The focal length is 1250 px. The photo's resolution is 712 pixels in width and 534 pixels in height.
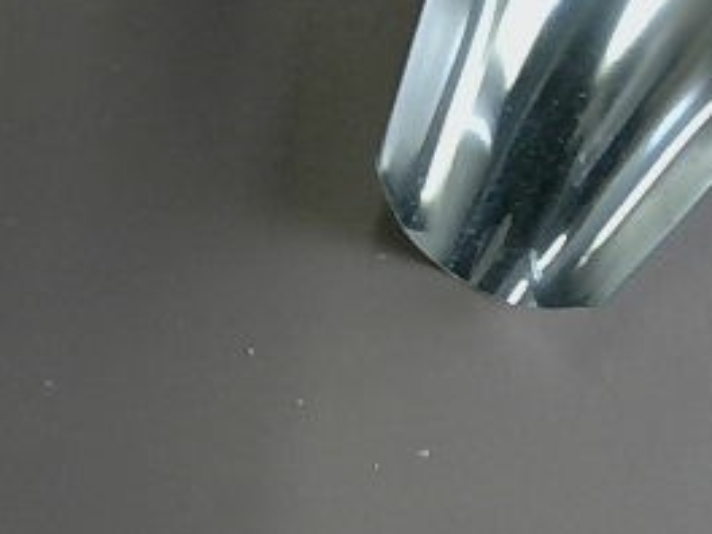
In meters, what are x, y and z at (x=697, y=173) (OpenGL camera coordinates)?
(0.088, 0.024, -0.316)

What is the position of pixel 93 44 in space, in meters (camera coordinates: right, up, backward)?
(-0.069, 0.059, -0.344)

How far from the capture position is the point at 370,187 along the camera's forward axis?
337 mm

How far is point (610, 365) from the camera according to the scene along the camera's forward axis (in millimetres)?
331

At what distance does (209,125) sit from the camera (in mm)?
341

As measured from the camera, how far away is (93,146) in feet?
1.123

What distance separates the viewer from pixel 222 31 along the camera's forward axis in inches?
13.46

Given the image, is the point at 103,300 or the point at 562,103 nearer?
the point at 562,103

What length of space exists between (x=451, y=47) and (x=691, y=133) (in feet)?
0.214

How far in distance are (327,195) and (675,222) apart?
0.303ft

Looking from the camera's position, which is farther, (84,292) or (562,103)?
(84,292)

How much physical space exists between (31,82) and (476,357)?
0.456ft

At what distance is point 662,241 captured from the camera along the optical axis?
0.325 m

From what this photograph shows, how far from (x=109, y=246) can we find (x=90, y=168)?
0.021 meters

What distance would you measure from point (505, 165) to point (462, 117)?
0.056ft

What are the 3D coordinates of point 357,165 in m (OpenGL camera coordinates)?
(0.001, 0.027, -0.338)

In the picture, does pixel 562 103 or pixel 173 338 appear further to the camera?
pixel 173 338

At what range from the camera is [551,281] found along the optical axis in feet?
1.060

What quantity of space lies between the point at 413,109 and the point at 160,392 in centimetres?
10.2

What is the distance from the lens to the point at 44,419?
34.0 cm

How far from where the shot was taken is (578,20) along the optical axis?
12.39 inches
